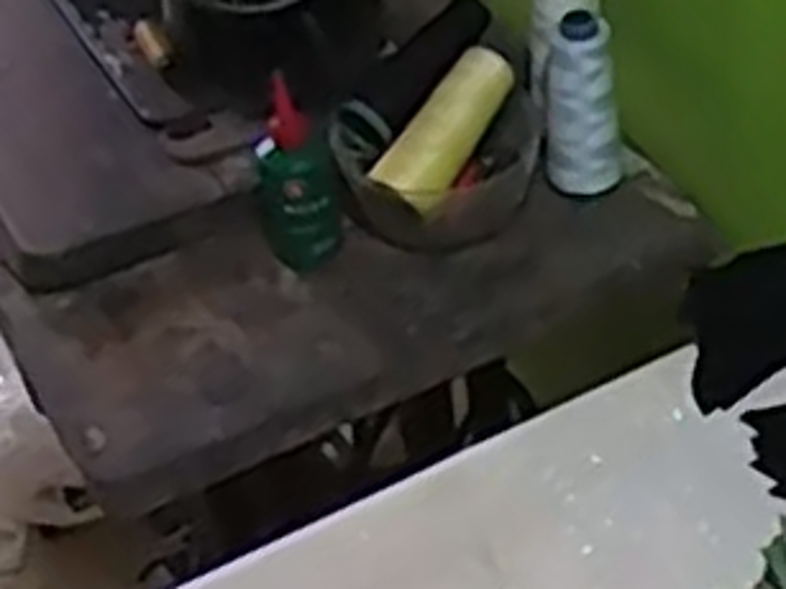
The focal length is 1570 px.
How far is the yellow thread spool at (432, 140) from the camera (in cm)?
91.6
